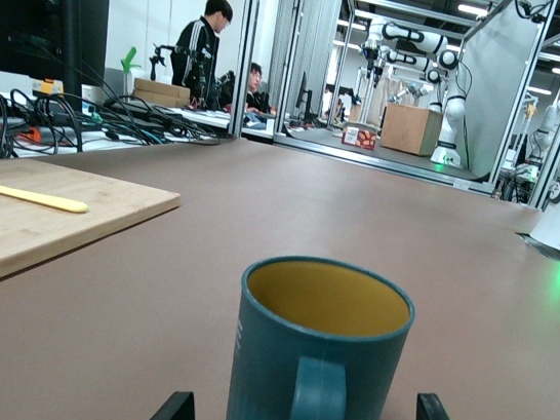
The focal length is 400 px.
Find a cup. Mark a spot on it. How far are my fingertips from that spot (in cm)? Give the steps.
Where the fingertips would meet: at (306, 401), depth ≈ 16.4 cm
Cup: at (316, 381), depth ≈ 14.2 cm
Ahead = object depth - fingertip depth = 14.2 - 16.4 = -2.2 cm
Right of the fingertips ≈ 0.5 cm
Down from the fingertips ≈ -1.6 cm
Total distance = √(ahead² + right² + down²) = √((-2.2)² + 0.5² + (-1.6)²) = 2.8 cm
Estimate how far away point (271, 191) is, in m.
0.793
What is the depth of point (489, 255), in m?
0.689
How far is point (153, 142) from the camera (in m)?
1.051
